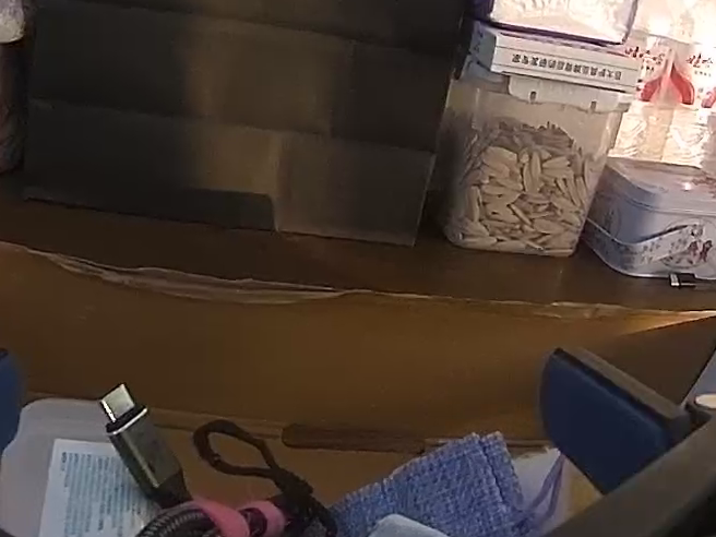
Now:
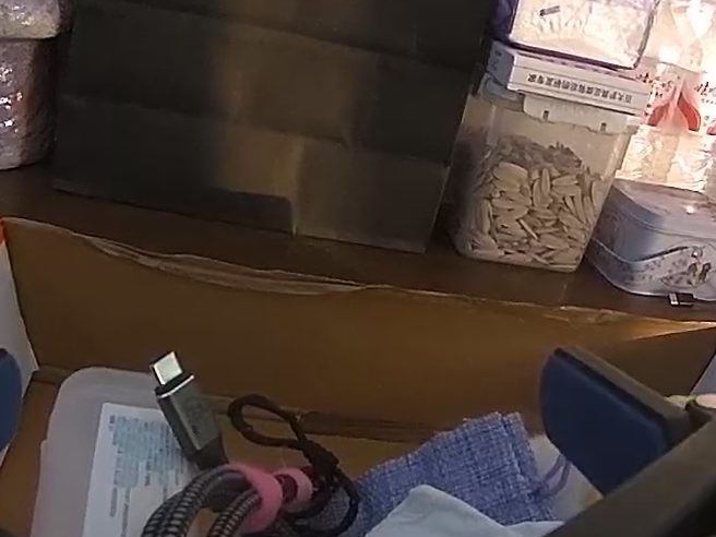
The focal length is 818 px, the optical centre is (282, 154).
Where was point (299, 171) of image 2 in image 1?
[279, 167]
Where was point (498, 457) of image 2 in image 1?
[476, 485]
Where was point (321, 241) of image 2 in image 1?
[305, 238]
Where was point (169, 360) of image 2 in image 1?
[120, 393]
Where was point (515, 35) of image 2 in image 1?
[497, 14]
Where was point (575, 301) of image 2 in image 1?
[569, 294]
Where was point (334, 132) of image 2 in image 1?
[313, 124]
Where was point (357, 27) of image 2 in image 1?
[331, 14]
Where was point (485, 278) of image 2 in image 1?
[476, 269]
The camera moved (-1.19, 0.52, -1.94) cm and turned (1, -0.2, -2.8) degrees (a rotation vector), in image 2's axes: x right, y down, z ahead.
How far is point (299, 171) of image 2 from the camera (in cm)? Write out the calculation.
In image 1: (279, 167)
Lens distortion: small
Without the rotation = (279, 167) rotated by (-1, 0.2, 2.8) degrees = (281, 181)
Parallax in x = 281 − 299 = -18 px
Pixels from centre = 281 − 282 = -1 px
Depth = (focal length × move right − pixels from centre × move ahead) ÷ parallax = (818 × (-1.19) − (-1) × (-1.94)) ÷ (-18) = (-973.42 − 1.94) ÷ (-18) = -975.36 ÷ (-18) = 54.2 cm
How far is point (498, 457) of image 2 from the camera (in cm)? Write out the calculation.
In image 1: (476, 485)
Lens distortion: too large to triangulate
Depth by eye ≈ 20.9 cm
